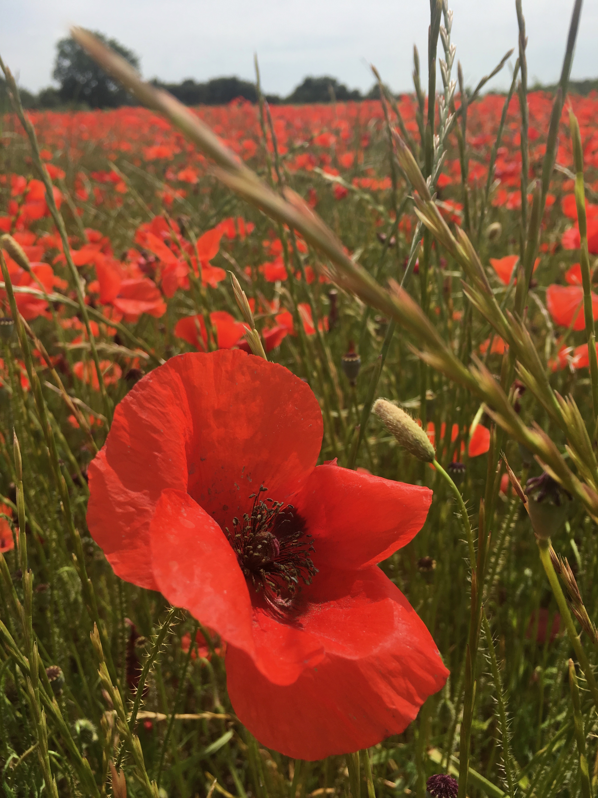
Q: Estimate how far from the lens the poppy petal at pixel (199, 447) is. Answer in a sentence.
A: From where the picture was taken, the poppy petal at pixel (199, 447) is about 15.6 cm away.
